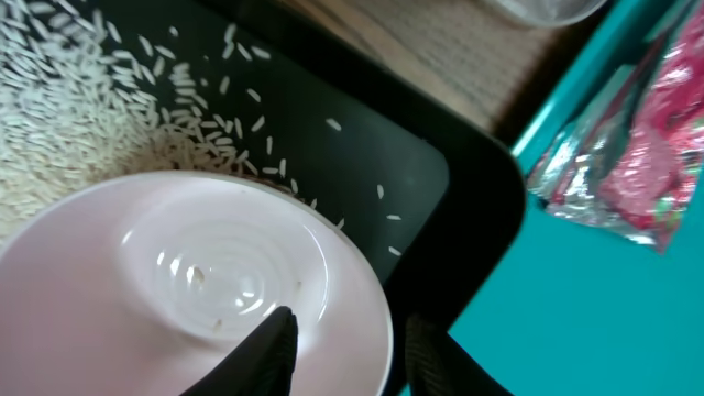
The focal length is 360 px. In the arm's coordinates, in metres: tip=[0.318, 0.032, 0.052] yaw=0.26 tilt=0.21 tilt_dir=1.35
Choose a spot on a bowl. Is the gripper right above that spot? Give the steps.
Bowl: pixel (152, 267)
Going straight down, the gripper lands at: (339, 258)
Error right in the image ≈ -0.070 m
Error up in the image ≈ -0.003 m
Image right, in the arm's axes = (cos(yaw), sin(yaw)) = (cos(0.26), sin(0.26)) = (0.966, 0.257)
Image up, in the arm's axes = (-sin(yaw), cos(yaw)) = (-0.257, 0.966)
Move = error right · image right + error up · image up = -0.070 · (0.966, 0.257) + (-0.003) · (-0.257, 0.966) = (-0.067, -0.021) m
New position = tip + move = (0.318, 0.032) + (-0.067, -0.021) = (0.251, 0.011) m
Length of the move = √((-0.067)² + (-0.021)²) = 0.070 m
Lined up (within 0.02 m)? 0.070 ≥ 0.02, so no
